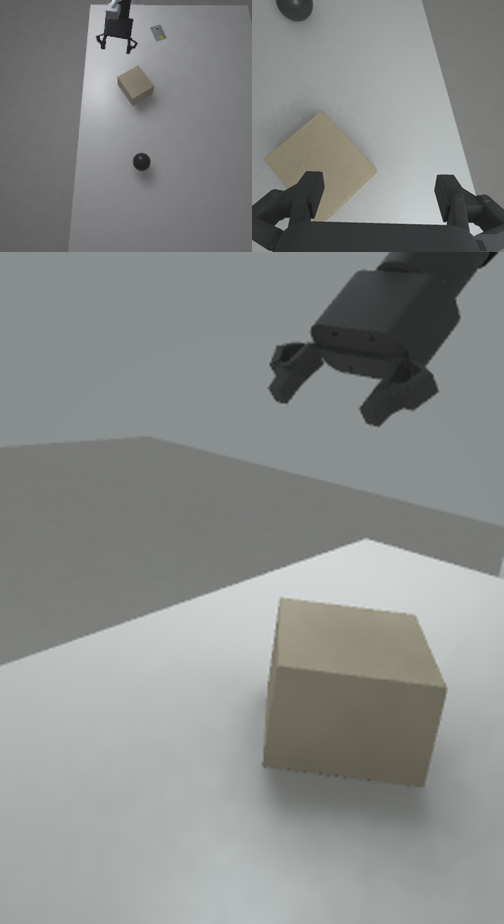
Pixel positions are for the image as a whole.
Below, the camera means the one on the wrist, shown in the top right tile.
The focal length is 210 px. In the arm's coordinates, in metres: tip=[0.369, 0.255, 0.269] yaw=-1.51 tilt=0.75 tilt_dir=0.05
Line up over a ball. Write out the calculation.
Ball: at (295, 9)
Spot straight below the gripper: (378, 182)
Error right in the image: about -0.156 m
Error up in the image: about 0.294 m
Image right, in the arm's axes = (cos(yaw), sin(yaw)) = (cos(-1.51), sin(-1.51)) = (0.061, -0.998)
Image up, in the arm's axes = (-sin(yaw), cos(yaw)) = (0.998, 0.061)
Move = error right * image right + error up * image up = -0.156 * (0.061, -0.998) + 0.294 * (0.998, 0.061) = (0.284, 0.174) m
Target = tip + move = (0.369, 0.255) + (0.284, 0.174) = (0.653, 0.429) m
Length of the move = sqrt(0.284^2 + 0.174^2) = 0.333 m
Already lined up (within 0.02 m)? 0.333 >= 0.02, so no
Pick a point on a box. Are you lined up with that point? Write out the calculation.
Box: at (324, 156)
Spot straight below the gripper: (378, 182)
Error right in the image: about -0.074 m
Error up in the image: about 0.031 m
Image right, in the arm's axes = (cos(yaw), sin(yaw)) = (cos(-1.51), sin(-1.51)) = (0.061, -0.998)
Image up, in the arm's axes = (-sin(yaw), cos(yaw)) = (0.998, 0.061)
Move = error right * image right + error up * image up = -0.074 * (0.061, -0.998) + 0.031 * (0.998, 0.061) = (0.026, 0.076) m
Target = tip + move = (0.369, 0.255) + (0.026, 0.076) = (0.395, 0.331) m
Length of the move = sqrt(0.026^2 + 0.076^2) = 0.080 m
Lined up (within 0.02 m)? 0.080 >= 0.02, so no
